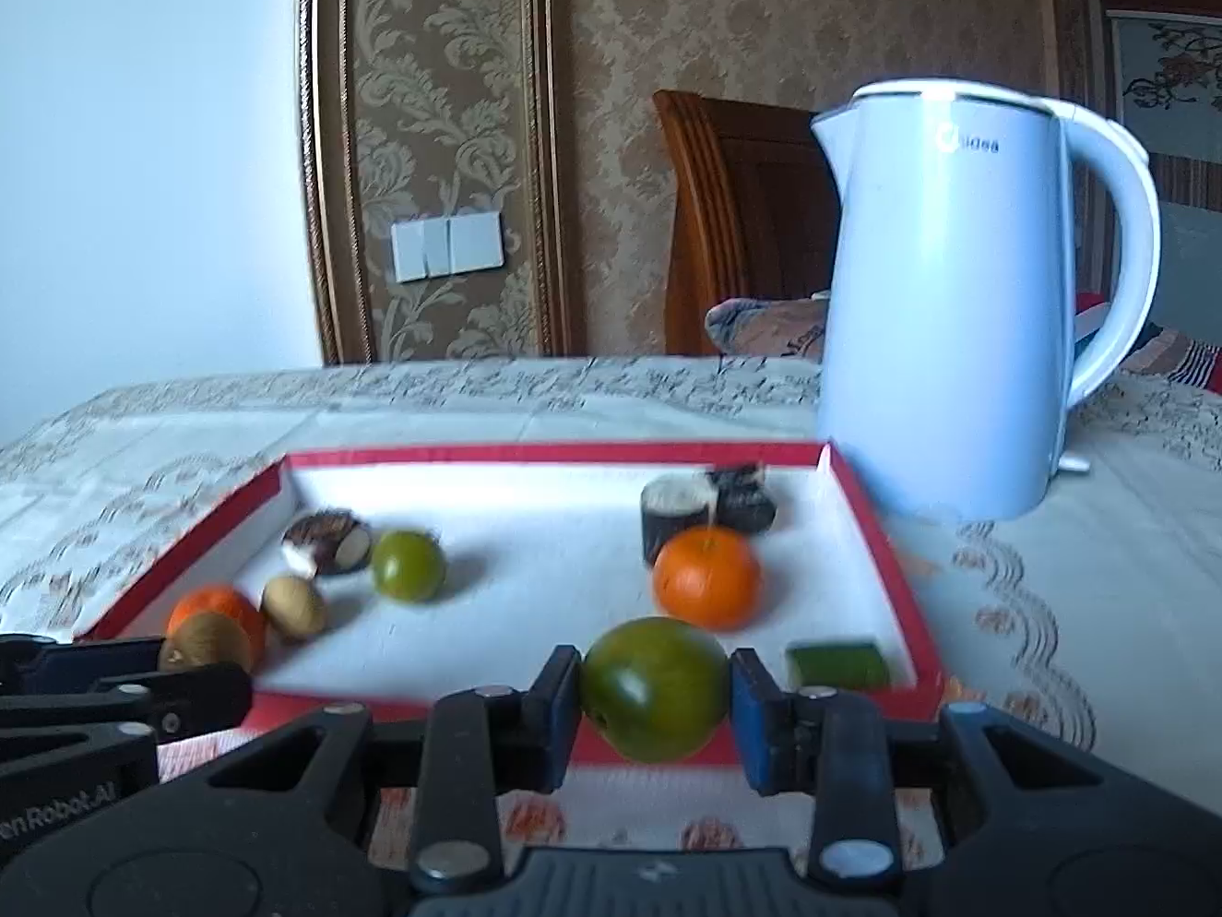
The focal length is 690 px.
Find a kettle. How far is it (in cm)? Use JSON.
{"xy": [950, 383], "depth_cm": 33.0}
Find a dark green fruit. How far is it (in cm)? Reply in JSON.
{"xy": [653, 683], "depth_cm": 12.6}
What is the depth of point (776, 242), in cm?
125.4
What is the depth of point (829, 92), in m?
1.382
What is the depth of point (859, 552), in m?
0.290
